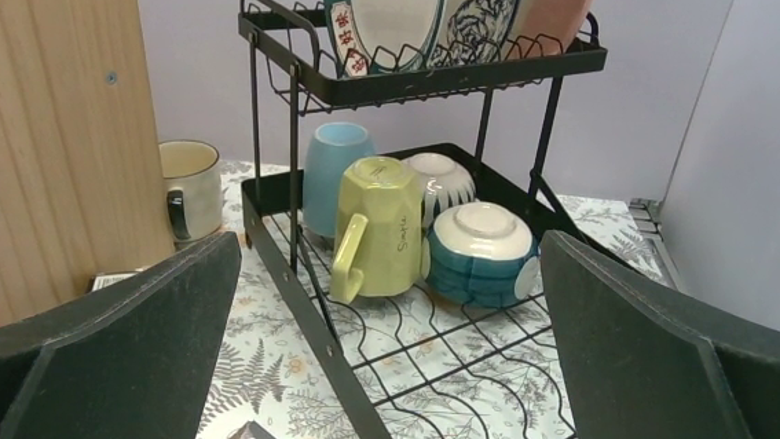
Query: teleop here, will the yellow-green mug seen at 381,255 fit between the pads at 3.2 centimetres open?
Result: no
Query: closer to camera: the cream mug seen at 191,168 or the yellow-green mug seen at 381,255?
Result: the yellow-green mug
Query: Along whichever side is longest, how long is the yellow-green mug seen at 381,255 in centimeters? Roughly is fine. Write numbers in words.
Result: twelve centimetres
Query: How far off is the cream mug seen at 191,168 from the yellow-green mug seen at 381,255 in centimeters? Roughly is fine. Write numbers in words.
Result: twenty-five centimetres
